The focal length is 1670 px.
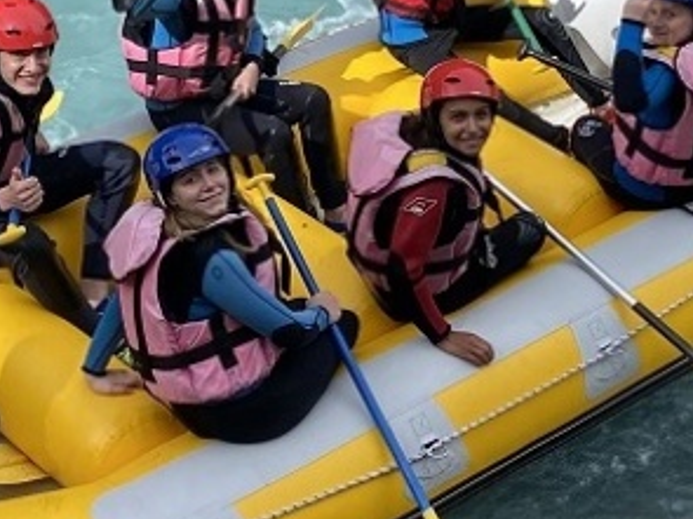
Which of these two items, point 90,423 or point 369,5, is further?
point 369,5

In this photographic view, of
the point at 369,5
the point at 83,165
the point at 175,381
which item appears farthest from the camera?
the point at 369,5

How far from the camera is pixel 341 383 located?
15.1 ft

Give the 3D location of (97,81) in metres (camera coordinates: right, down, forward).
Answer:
(-1.15, -0.82, 7.62)

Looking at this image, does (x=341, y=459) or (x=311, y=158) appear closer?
(x=341, y=459)

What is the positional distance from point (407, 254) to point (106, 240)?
0.82 meters

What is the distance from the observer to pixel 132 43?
5.20 metres

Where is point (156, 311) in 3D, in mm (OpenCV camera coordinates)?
(-472, 128, 4129)

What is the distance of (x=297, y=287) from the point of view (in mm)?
4930

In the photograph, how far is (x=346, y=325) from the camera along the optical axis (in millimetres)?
4696

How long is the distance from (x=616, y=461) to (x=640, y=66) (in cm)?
123

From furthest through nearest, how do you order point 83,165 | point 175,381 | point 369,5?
1. point 369,5
2. point 83,165
3. point 175,381

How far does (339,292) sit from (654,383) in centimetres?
103

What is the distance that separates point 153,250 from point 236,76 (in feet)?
4.58

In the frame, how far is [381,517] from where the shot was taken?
4.57m

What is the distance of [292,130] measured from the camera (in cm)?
541

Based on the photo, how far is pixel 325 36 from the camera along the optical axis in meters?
6.11

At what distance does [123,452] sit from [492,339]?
44.4 inches

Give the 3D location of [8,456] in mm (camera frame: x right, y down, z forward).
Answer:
(-942, 549, 4639)

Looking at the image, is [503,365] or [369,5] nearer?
[503,365]

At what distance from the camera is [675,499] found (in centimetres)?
512

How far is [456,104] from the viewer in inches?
176

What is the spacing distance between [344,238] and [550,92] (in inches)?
59.8
